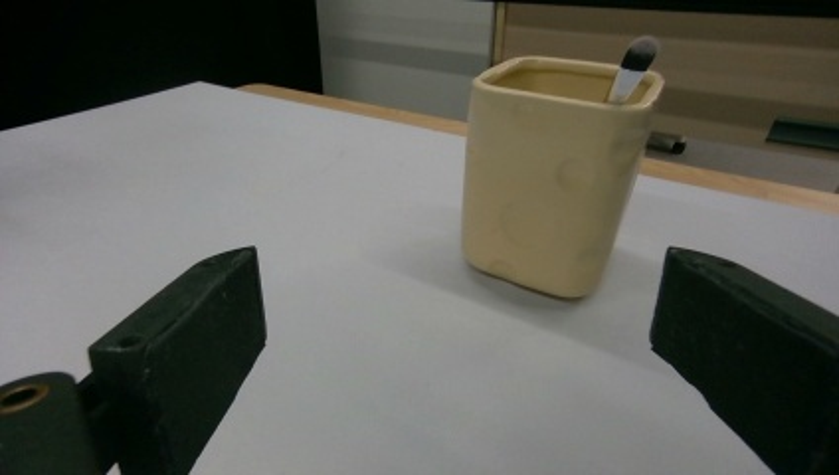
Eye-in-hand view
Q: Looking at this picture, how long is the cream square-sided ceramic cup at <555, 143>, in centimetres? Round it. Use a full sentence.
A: In the real world, the longest dimension of the cream square-sided ceramic cup at <555, 143> is about 13 cm.
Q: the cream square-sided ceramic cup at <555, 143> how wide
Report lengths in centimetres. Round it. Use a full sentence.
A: The cream square-sided ceramic cup at <555, 143> is roughly 8 cm across.
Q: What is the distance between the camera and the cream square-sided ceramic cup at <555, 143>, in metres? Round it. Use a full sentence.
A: The z-distance from the camera to the cream square-sided ceramic cup at <555, 143> is 0.19 m.
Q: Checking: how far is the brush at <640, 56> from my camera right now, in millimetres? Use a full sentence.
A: In camera coordinates, the brush at <640, 56> has a depth of 151 mm.
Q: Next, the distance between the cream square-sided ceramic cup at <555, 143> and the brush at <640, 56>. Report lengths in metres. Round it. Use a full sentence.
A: As the crow flies, the cream square-sided ceramic cup at <555, 143> to the brush at <640, 56> is 0.05 m.
